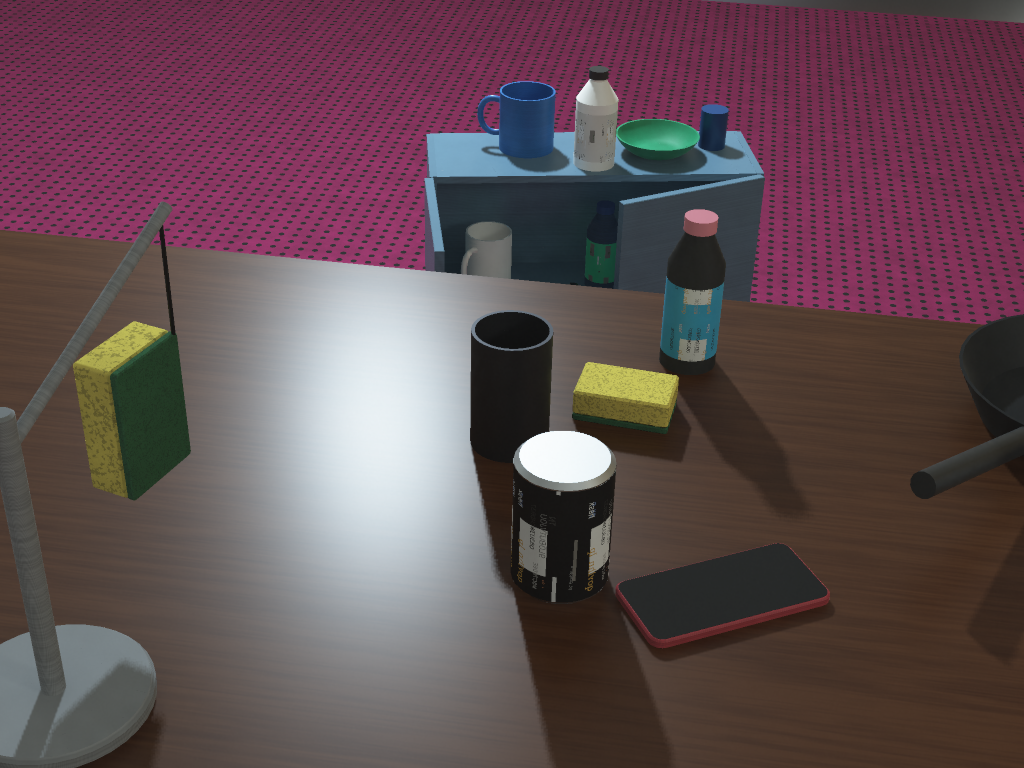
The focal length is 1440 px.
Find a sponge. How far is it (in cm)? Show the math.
Position in the image: (133, 409)
Endpoints: (121, 330), (147, 489)
Apparent size = √((147 - 121)² + (489 - 330)²) = 161 px
Real size ≈ 11.2 cm
Distance from the camera = focal length · real size / apparent size = 1440 · 11.2 / 161 = 100.2 cm
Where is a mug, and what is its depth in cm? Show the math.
Position in the image: (509, 382)
Endpoints: (510, 462), (512, 310)
Apparent size = √((512 - 510)² + (462 - 310)²) = 152 px
Real size ≈ 12.8 cm
Distance from the camera = focal length · real size / apparent size = 1440 · 12.8 / 152 = 121.3 cm
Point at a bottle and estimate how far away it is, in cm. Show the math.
Position in the image: (693, 297)
Endpoints: (686, 374), (701, 209)
Apparent size = √((701 - 686)² + (374 - 209)²) = 166 px
Real size ≈ 15.7 cm
Distance from the camera = focal length · real size / apparent size = 1440 · 15.7 / 166 = 136.2 cm
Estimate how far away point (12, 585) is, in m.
1.071
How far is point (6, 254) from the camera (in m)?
1.528
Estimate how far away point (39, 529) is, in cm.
112.9
